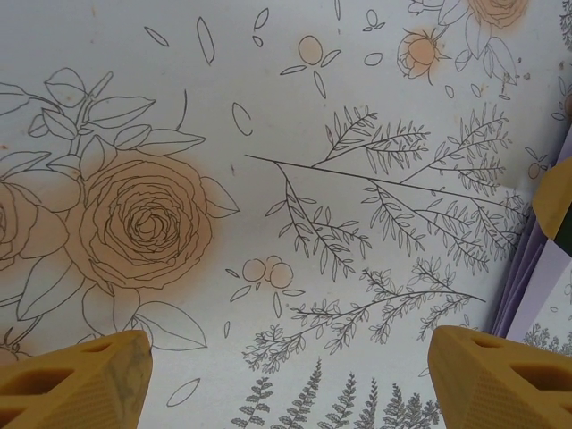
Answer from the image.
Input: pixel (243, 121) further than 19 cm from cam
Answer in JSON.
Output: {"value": false}
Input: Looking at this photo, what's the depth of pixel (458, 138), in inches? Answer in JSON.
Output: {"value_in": 5.9}
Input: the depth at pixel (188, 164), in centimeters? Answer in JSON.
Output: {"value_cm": 10.7}
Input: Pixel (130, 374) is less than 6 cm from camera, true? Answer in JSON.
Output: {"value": false}
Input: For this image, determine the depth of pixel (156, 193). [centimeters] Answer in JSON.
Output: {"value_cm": 10.4}
